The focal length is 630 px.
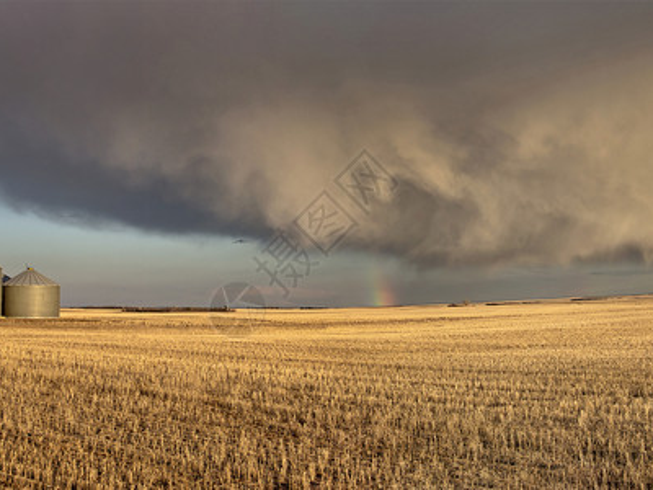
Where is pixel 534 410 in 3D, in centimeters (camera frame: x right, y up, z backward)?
(438, -349, -1348)

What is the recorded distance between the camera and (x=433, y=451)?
34.1ft

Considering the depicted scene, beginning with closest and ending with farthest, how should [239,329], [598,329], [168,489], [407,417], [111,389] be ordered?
[168,489] < [407,417] < [111,389] < [598,329] < [239,329]

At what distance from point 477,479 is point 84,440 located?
21.6 feet

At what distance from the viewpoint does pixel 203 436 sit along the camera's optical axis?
11.2m

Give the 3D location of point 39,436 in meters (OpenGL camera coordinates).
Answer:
(-5.07, -3.40, -10.99)

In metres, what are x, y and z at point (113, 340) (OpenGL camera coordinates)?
(-11.95, -5.35, -34.95)

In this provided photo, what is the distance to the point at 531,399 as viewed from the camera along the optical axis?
49.1 ft

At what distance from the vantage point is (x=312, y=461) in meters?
9.69

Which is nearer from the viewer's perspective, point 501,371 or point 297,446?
point 297,446

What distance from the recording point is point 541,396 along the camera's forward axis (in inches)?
605

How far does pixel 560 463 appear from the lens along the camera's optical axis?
974 cm

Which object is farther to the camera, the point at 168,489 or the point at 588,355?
the point at 588,355

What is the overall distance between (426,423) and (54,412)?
7705mm

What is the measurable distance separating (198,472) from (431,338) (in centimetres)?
2833

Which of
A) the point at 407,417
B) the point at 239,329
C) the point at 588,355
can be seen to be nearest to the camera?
the point at 407,417

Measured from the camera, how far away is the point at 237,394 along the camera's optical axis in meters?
15.4

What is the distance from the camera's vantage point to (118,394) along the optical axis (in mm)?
15471

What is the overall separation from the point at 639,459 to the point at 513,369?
415 inches

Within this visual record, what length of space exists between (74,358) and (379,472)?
1721 cm

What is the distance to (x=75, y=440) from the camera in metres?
10.8

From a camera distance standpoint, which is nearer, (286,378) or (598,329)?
(286,378)

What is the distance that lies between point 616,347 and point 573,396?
605 inches
